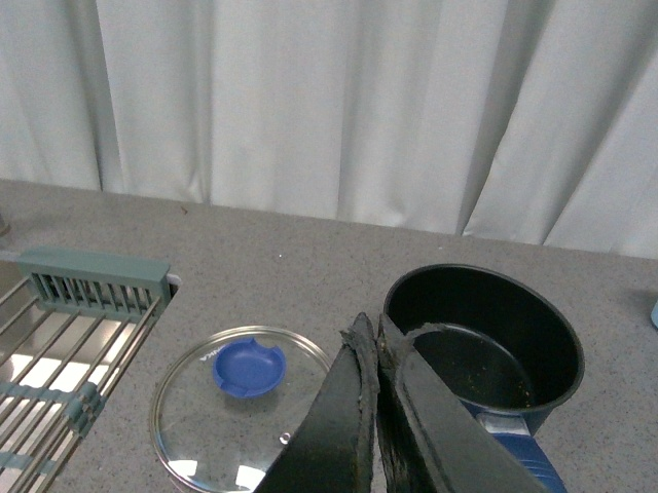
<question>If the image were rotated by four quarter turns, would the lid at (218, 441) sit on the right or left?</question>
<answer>left</answer>
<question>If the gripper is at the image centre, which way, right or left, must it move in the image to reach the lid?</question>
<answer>left</answer>
